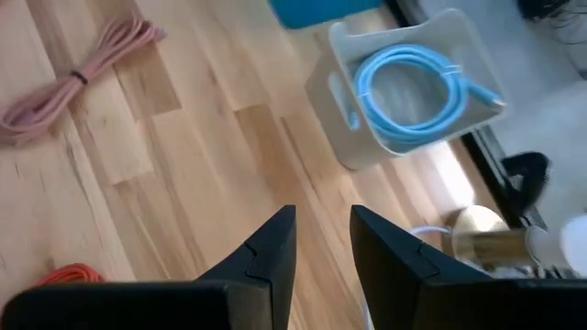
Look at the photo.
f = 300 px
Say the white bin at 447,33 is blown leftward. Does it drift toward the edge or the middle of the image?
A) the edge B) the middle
B) the middle
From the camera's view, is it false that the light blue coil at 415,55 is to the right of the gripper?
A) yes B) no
B) no
